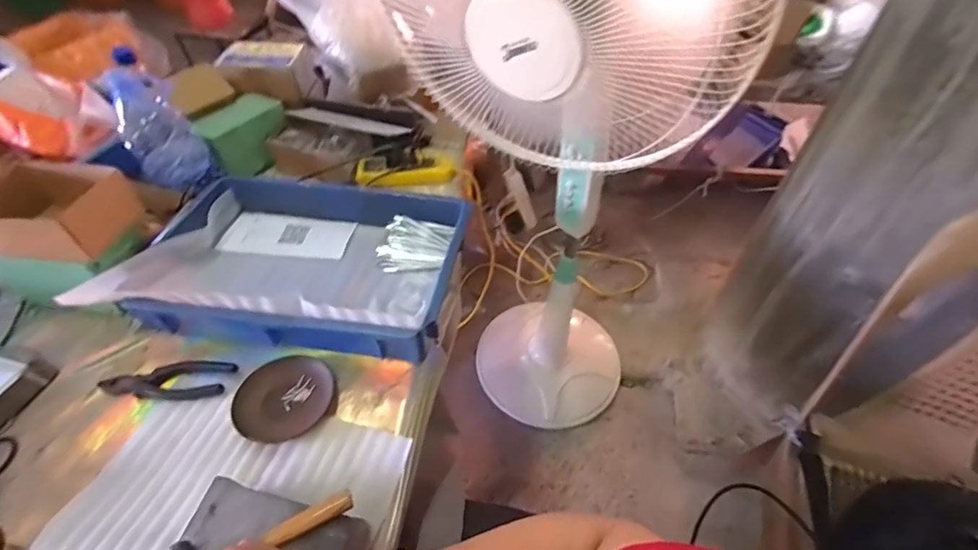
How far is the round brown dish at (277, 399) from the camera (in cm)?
56.4
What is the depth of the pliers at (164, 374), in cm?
58.4
